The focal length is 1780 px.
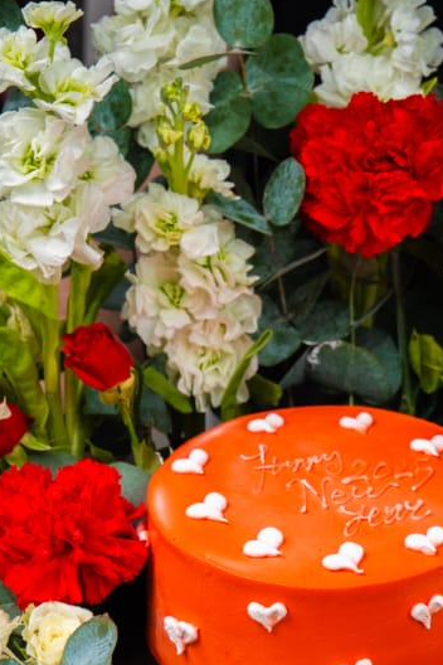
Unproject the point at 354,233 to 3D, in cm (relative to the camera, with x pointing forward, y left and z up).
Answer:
(83, -6, 5)

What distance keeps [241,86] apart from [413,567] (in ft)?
0.88

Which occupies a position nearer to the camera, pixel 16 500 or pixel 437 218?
pixel 16 500

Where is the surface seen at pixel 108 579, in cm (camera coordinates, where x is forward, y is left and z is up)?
(75, 5, -10)

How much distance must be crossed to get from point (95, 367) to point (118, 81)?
15 centimetres

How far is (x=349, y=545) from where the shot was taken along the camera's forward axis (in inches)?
28.9

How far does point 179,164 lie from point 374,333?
5.8 inches

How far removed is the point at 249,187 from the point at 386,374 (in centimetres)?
12

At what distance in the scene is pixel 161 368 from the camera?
2.98ft

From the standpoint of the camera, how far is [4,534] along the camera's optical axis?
0.74 metres

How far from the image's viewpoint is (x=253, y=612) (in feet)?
2.37

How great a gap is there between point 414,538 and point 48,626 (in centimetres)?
16

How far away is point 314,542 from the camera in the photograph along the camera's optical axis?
0.75m

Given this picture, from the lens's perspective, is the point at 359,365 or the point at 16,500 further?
the point at 359,365

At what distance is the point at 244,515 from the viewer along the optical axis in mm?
765

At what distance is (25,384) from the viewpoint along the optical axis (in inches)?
33.0

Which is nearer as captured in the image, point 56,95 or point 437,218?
point 56,95

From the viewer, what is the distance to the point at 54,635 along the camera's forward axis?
0.71 meters

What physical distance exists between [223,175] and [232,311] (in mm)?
65

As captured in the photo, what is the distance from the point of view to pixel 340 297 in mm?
916

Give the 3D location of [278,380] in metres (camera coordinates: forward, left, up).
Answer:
(0.96, -0.03, -0.03)
